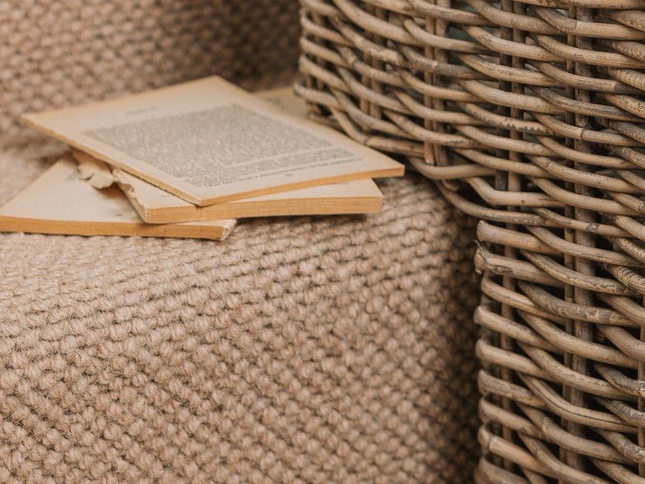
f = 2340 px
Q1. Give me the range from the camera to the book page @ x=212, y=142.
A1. 1065 mm

